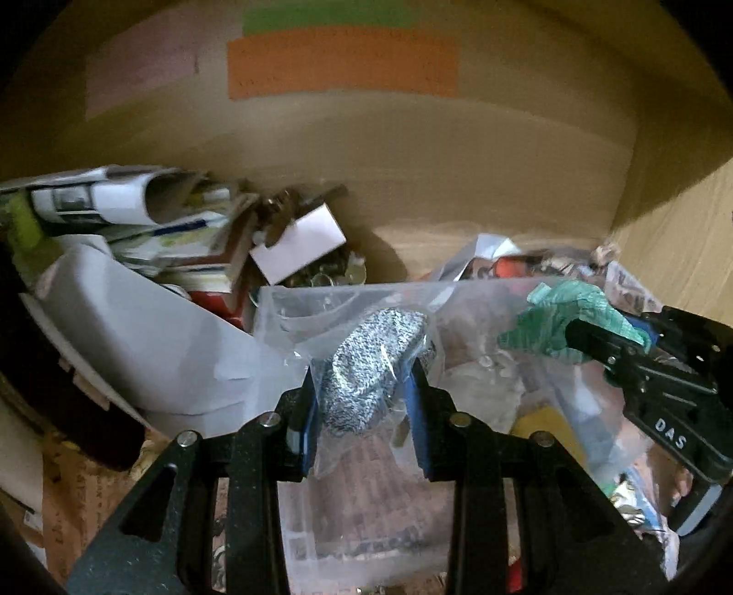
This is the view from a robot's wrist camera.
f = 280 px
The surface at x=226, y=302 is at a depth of 194 millimetres.
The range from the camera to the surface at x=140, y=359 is 141 millimetres.
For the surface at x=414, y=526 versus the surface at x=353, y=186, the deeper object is the surface at x=353, y=186.
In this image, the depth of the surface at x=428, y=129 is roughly 229 millimetres.
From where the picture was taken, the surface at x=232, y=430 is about 166 millimetres away.
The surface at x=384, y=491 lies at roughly 146 millimetres from the camera.
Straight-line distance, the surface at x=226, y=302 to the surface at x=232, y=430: 95 millimetres.
